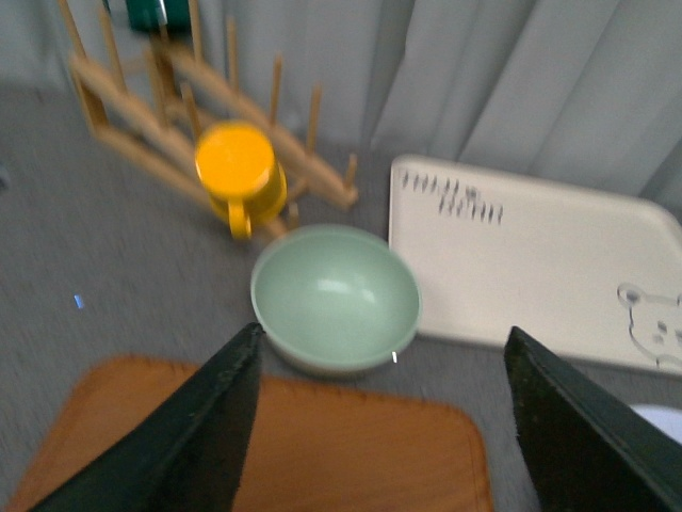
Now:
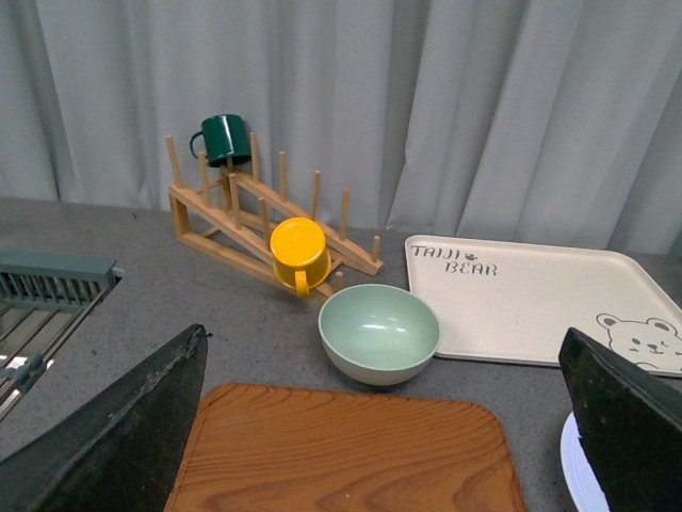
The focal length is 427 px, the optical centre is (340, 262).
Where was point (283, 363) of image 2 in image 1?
[206, 327]
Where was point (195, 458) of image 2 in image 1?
[48, 475]
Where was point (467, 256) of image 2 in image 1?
[468, 191]
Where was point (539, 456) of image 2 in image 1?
[526, 486]
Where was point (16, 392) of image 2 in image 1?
out of view
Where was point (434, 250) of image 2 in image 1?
[427, 178]
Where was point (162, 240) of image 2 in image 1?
[73, 134]
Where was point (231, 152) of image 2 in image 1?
[163, 17]
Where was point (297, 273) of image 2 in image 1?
[231, 205]
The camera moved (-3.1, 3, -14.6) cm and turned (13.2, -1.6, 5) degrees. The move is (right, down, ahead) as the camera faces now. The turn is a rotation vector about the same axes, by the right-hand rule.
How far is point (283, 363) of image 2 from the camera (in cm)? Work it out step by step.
Same point in image 1: (206, 327)
Lens distortion: small
With the camera's turn undone = (206, 327) rotated by (-13.2, 1.6, -5) degrees = (221, 444)
Shift in y = 444 − 363 = 81 px
Pixels from centre = 444 − 262 = 182 px
Depth = (focal length × move down − pixels from centre × move ahead) / shift = (427 × 3 − 182 × (-14.6)) / 81 = (1281 − (-2657.2)) / 81 = 3938.2 / 81 = 48.6 cm
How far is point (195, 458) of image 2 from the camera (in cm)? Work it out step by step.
Same point in image 1: (48, 475)
Lens distortion: small
With the camera's turn undone = (48, 475) rotated by (-13.2, 1.6, -5) degrees = (45, 640)
Shift in y = 640 − 458 = 182 px
Pixels from centre = 640 − 262 = 378 px
Depth = (focal length × move down − pixels from centre × move ahead) / shift = (427 × 3 − 378 × (-14.6)) / 182 = (1281 − (-5518.8)) / 182 = 6799.8 / 182 = 37.4 cm
